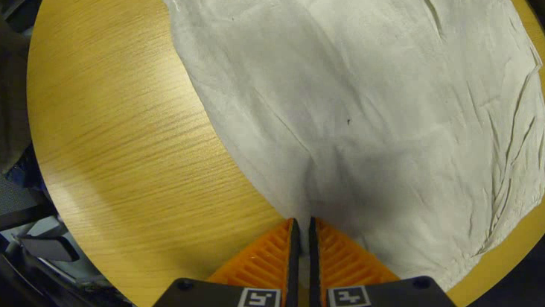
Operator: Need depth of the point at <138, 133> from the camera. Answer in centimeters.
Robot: roughly 13.2 cm
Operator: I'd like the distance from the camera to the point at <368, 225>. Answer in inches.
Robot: roughly 5.8 in
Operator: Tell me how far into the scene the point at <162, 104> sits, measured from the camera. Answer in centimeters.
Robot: roughly 13.1 cm
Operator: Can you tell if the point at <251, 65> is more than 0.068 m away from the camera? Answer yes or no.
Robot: yes
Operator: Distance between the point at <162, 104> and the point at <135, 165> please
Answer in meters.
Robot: roughly 0.047 m
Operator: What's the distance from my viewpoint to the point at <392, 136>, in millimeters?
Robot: roughly 141 mm
